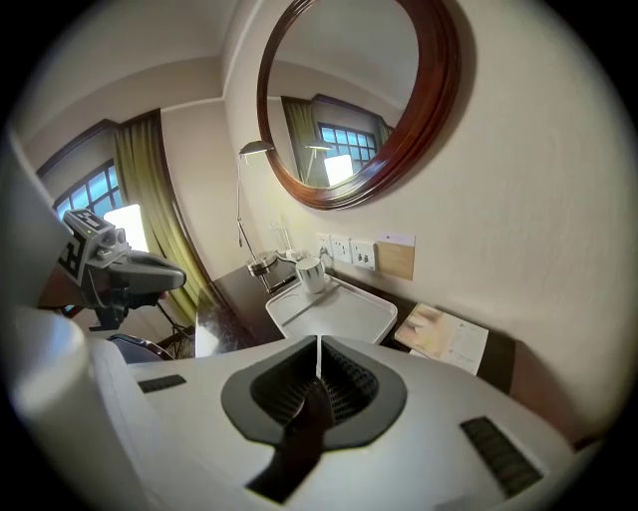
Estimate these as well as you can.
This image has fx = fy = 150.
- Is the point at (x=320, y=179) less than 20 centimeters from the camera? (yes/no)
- No.
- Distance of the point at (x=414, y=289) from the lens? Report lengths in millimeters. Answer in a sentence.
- The distance from the camera to the point at (x=414, y=289) is 350 millimeters.
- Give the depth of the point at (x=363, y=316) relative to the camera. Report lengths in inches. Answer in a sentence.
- The depth of the point at (x=363, y=316) is 13.4 inches.
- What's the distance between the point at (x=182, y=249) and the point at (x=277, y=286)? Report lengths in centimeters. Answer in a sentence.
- Measured point to point, the point at (x=182, y=249) and the point at (x=277, y=286) are 112.4 centimeters apart.
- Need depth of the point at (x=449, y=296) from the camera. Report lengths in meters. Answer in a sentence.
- In camera coordinates, the point at (x=449, y=296) has a depth of 0.277 meters.
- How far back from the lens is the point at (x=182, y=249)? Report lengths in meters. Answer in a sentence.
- In camera coordinates, the point at (x=182, y=249) has a depth of 1.012 meters.
